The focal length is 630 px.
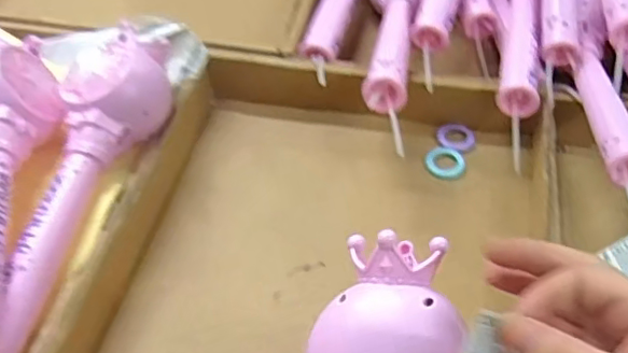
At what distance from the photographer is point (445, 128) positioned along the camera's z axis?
0.637 m

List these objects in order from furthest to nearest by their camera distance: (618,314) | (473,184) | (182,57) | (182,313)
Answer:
(182,57) > (473,184) > (182,313) > (618,314)

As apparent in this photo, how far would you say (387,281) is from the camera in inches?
12.47

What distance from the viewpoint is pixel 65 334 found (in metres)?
0.466

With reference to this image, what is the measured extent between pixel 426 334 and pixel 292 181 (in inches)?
12.45

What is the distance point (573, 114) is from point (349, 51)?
10.38 inches

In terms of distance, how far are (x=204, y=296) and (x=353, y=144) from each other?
0.207 meters

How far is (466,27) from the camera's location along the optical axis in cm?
66.7

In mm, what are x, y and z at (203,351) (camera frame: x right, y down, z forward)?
(-83, 136, 489)

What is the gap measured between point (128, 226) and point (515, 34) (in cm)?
39.8

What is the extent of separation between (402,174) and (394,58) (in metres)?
0.107

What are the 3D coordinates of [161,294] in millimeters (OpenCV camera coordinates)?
(-122, 99, 532)

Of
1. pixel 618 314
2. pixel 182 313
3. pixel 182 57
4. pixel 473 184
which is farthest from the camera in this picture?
pixel 182 57

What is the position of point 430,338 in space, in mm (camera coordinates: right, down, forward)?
(57, 79, 296)

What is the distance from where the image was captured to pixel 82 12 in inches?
32.32

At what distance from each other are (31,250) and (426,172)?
0.336 m

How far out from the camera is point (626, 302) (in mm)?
242

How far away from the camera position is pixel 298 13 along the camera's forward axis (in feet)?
2.309

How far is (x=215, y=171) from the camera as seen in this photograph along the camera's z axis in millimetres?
616

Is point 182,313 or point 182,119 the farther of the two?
point 182,119

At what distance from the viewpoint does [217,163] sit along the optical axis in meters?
0.622

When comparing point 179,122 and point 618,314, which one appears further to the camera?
point 179,122

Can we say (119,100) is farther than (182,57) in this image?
No
